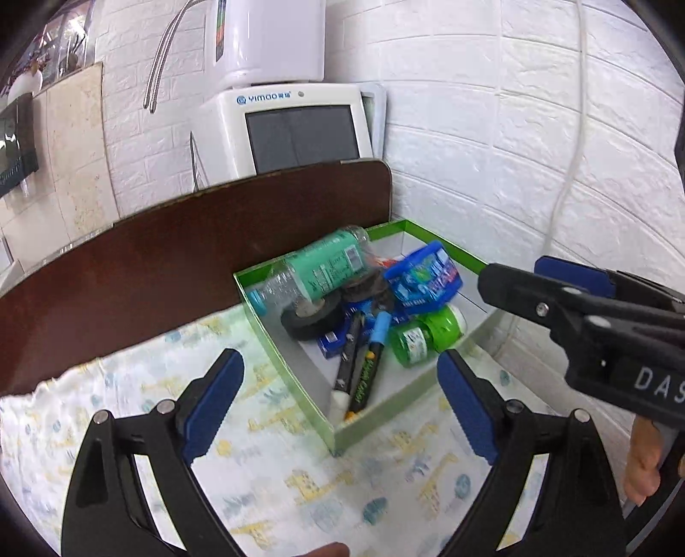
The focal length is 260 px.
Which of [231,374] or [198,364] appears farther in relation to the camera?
[198,364]

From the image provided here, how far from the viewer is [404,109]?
308 mm

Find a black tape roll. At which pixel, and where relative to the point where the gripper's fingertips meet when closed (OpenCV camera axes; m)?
[312, 319], offset (-0.030, 0.004, 0.128)

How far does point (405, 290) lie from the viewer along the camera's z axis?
248 millimetres

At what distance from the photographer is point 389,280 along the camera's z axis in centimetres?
26.4

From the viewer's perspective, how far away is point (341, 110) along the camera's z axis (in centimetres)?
31.3

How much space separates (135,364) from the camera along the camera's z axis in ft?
0.752

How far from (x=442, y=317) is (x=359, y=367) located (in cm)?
9.6

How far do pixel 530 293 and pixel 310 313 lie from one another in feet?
0.709

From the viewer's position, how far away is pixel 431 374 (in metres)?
0.201

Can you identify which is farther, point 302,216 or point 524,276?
point 302,216

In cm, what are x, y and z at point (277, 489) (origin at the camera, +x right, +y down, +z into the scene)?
(-5.3, 16.6, 15.6)

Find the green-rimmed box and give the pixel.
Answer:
[300,377]

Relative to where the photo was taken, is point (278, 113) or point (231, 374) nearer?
point (231, 374)

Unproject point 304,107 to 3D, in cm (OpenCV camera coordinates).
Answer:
(-5.0, -22.2, 28.2)

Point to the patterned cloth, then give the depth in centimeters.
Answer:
[266, 480], 16.2 centimeters

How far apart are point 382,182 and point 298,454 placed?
0.339m

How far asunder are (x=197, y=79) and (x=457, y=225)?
716mm

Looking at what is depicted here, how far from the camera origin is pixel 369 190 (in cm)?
33.9

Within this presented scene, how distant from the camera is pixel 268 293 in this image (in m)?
0.271
